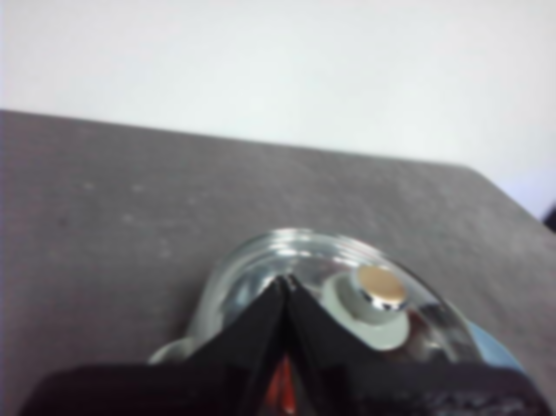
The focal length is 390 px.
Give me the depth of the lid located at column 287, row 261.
Around 37.5 cm.
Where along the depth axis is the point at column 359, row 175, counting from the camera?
Around 85.7 cm.
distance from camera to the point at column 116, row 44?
Around 62.6 cm.
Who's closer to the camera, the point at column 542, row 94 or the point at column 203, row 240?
The point at column 203, row 240.
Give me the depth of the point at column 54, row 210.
Around 49.9 cm.
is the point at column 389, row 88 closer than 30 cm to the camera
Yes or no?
No.
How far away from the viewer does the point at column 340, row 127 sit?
Around 86.7 cm.
